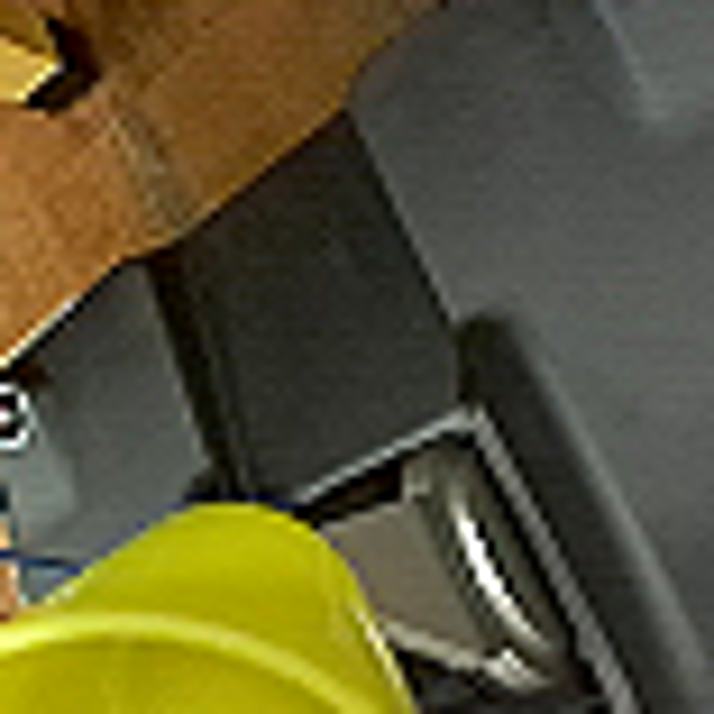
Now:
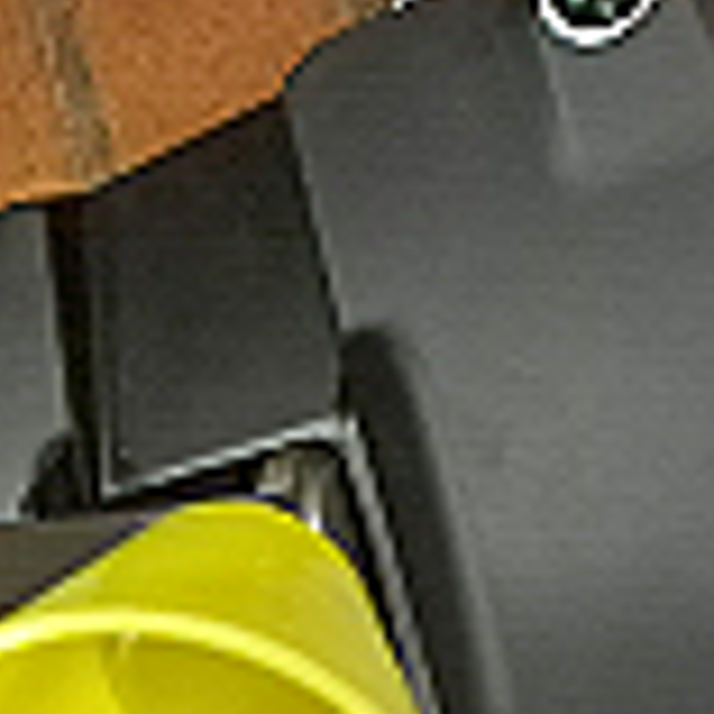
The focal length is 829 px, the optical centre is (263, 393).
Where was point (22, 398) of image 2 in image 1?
[159, 442]
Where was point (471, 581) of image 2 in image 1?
[633, 546]
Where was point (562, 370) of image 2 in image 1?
[686, 319]
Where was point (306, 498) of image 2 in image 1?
[448, 493]
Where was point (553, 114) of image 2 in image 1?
[623, 66]
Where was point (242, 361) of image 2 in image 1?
[359, 372]
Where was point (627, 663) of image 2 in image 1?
out of view
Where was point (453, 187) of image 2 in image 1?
[534, 161]
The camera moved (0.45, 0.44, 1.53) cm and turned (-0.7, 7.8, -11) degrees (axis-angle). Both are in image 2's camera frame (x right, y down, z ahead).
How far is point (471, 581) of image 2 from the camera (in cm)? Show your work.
In image 1: (633, 546)
Lens distortion: small
With the camera's turn undone = (633, 546) rotated by (0.7, -7.8, 11) degrees = (472, 583)
Parallax in y = 583 - 581 = 2 px, too small to triangulate
Depth ≈ 39.5 cm
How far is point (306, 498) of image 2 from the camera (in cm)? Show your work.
In image 1: (448, 493)
Lens distortion: small
With the camera's turn undone = (448, 493) rotated by (0.7, -7.8, 11) degrees = (312, 503)
Parallax in x = 312 - 306 = 6 px, too small to triangulate
Depth ≈ 36.2 cm
